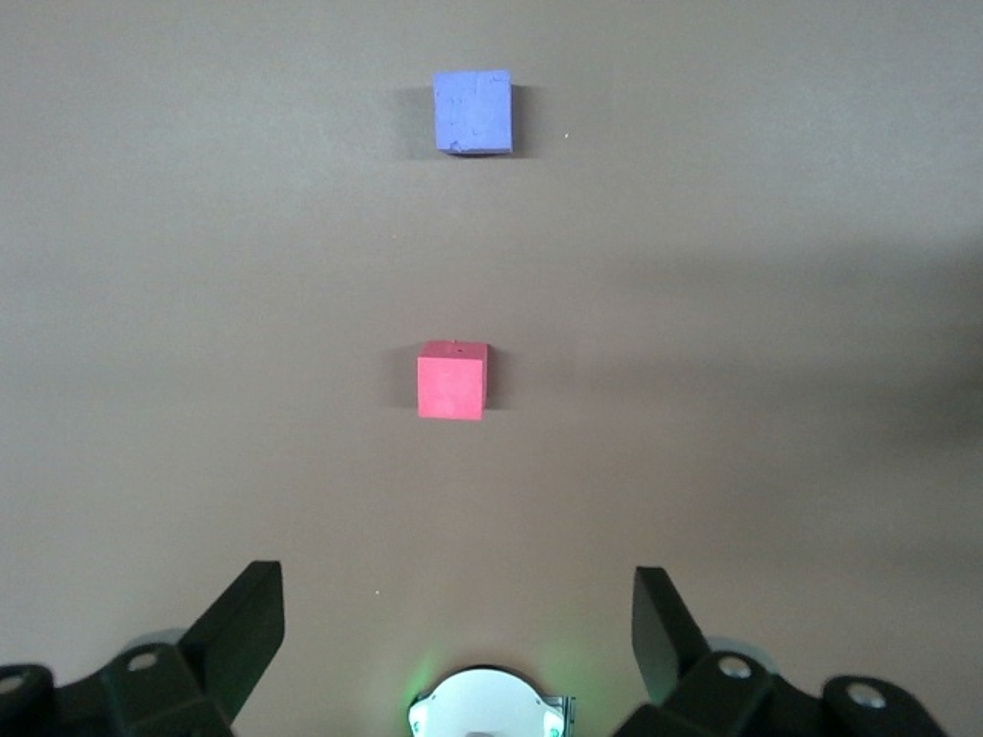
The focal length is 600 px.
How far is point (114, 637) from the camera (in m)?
0.73
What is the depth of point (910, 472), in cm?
61.3
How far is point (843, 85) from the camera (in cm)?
51.1
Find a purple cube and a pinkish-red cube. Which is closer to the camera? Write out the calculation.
Purple cube: pixel (472, 112), depth ≈ 47.8 cm
Pinkish-red cube: pixel (455, 381), depth ≈ 54.6 cm
Depths: 47.8 < 54.6
Closer to the camera: purple cube
